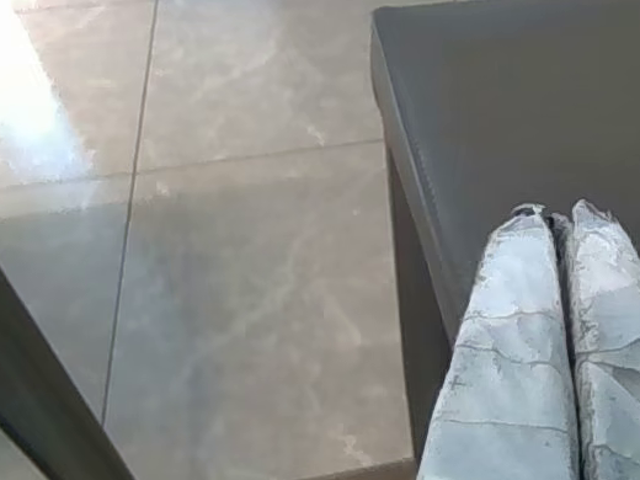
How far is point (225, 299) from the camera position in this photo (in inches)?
45.18

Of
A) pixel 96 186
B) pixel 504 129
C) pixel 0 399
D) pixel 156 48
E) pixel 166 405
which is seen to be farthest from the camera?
pixel 156 48

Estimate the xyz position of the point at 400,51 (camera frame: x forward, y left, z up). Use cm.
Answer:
(44.5, -4.6, 10.4)

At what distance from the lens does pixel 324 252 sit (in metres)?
1.20

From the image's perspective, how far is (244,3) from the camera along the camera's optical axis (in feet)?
5.97

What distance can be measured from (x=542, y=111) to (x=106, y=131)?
121.5 cm

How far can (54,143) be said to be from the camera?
4.891ft

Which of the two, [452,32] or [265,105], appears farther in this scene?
[265,105]

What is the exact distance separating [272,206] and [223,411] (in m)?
0.39

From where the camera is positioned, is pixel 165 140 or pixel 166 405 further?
pixel 165 140

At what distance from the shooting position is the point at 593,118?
0.38 metres

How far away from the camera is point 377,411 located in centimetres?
97.2

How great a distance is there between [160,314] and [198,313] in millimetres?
52

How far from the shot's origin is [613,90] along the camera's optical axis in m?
0.39

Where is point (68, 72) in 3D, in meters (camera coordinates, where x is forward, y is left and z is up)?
(1.669, 0.467, 0.321)

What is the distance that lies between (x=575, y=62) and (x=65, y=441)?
416 mm

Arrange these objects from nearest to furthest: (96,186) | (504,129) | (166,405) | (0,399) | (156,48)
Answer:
(504,129) < (0,399) < (166,405) < (96,186) < (156,48)

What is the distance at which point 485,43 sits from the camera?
17.37 inches

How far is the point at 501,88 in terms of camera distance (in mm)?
406

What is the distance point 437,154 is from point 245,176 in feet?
3.29

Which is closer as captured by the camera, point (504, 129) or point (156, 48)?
point (504, 129)

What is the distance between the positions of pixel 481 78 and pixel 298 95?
112.8 centimetres

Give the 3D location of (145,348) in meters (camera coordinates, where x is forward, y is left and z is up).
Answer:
(1.101, 0.220, -0.143)
